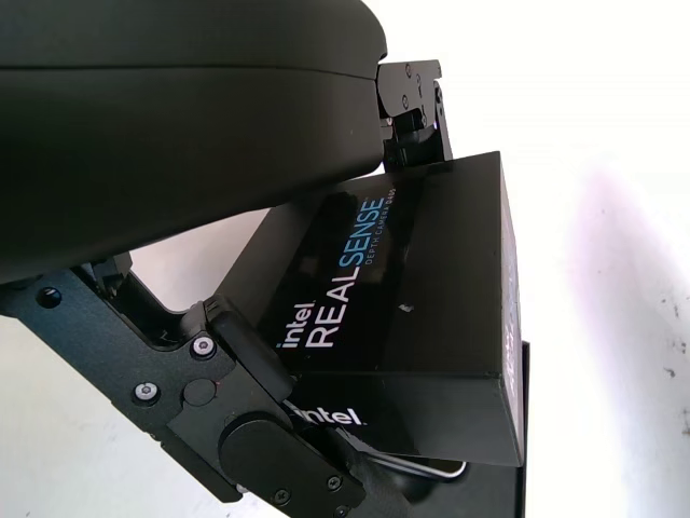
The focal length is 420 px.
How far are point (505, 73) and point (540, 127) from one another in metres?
0.048

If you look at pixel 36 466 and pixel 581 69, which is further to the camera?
pixel 581 69

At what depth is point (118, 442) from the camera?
18.5 cm

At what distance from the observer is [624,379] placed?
0.714 feet

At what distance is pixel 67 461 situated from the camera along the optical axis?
0.595ft

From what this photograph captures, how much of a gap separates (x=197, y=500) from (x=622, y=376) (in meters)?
0.214

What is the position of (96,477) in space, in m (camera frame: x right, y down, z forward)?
(-0.106, 0.095, 0.179)

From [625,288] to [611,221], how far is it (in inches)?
1.71

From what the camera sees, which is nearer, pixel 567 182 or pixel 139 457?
pixel 139 457

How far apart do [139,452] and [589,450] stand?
0.210 meters

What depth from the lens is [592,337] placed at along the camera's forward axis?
22.6 centimetres

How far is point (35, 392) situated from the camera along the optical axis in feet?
0.629

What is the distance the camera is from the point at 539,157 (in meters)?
0.273

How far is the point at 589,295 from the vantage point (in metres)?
0.236

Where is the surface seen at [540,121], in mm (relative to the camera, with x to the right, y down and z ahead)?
(132, -90, 282)

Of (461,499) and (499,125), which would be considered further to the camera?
(499,125)

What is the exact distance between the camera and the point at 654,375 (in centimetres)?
21.9

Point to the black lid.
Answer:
(415,313)
